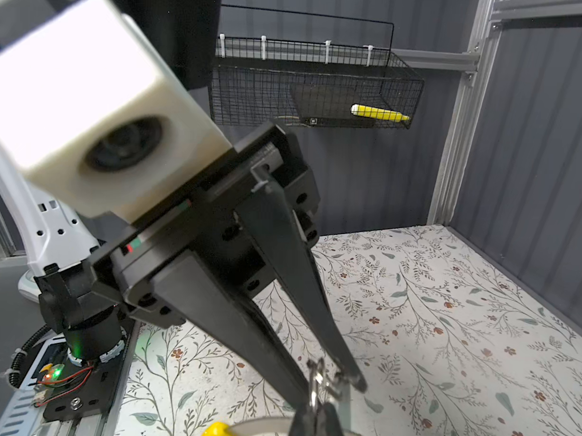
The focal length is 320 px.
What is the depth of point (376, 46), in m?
0.664
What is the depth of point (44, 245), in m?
0.365
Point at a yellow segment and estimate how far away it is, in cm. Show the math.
Location: (360, 110)
Edges: (350, 108), (409, 119)
Size in the image = √((409 - 350)² + (119 - 108)²) = 60 px
Physical size ≈ 11.3 cm
Distance from the camera = focal length × physical size / size in the image = 320 × 11.3 / 60 = 60.3 cm
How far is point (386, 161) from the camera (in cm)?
79.1
